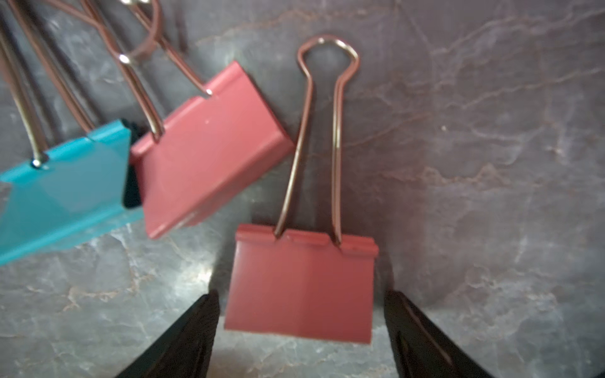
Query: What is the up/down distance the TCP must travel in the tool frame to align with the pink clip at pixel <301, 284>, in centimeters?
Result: 2.6 up
